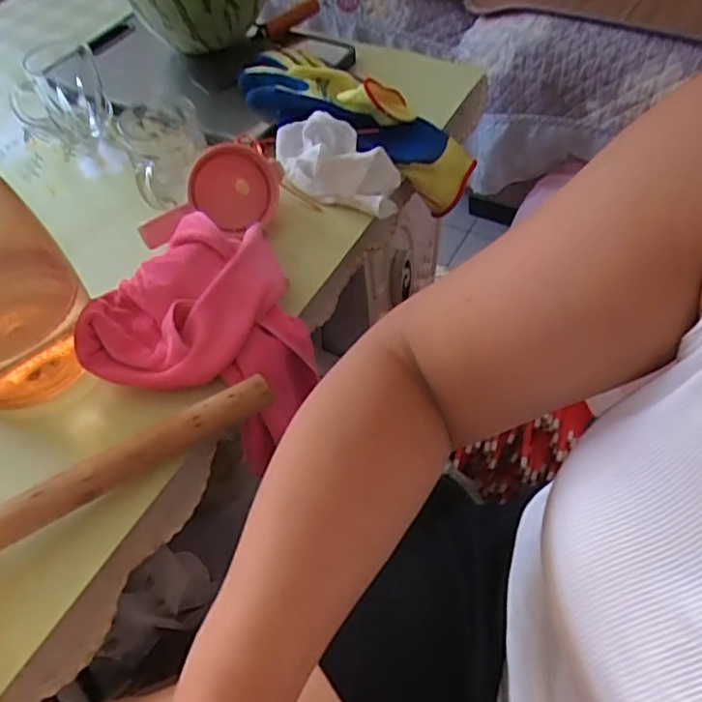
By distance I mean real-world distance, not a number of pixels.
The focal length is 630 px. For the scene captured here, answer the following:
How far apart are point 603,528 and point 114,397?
0.38m

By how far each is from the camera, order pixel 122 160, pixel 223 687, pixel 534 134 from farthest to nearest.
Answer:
pixel 534 134 > pixel 122 160 > pixel 223 687

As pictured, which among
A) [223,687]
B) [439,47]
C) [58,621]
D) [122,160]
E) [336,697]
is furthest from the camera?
[439,47]

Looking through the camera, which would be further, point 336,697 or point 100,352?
point 100,352

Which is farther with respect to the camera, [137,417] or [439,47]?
[439,47]

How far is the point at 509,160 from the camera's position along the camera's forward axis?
3.779ft

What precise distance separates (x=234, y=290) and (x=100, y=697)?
0.41 metres

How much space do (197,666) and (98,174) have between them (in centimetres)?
60.4

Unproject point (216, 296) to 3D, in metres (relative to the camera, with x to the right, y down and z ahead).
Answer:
(-0.104, -0.042, 0.483)

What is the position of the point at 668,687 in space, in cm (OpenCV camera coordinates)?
(13.3, 14.1, 26.3)

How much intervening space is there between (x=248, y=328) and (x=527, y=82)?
829 mm

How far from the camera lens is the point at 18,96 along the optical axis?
0.73 m

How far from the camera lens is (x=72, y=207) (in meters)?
0.69

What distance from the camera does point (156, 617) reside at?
2.008ft

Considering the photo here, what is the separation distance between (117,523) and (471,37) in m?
1.08

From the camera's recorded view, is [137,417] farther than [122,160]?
No

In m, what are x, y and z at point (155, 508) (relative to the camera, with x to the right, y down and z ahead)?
(-0.147, 0.118, 0.470)

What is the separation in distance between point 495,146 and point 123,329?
2.823 ft

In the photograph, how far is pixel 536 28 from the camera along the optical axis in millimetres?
1079

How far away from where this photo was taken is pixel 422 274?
1002 mm

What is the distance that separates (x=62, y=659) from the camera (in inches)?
16.93

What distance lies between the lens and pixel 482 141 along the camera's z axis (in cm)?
113.9

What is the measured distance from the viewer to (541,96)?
1.09m
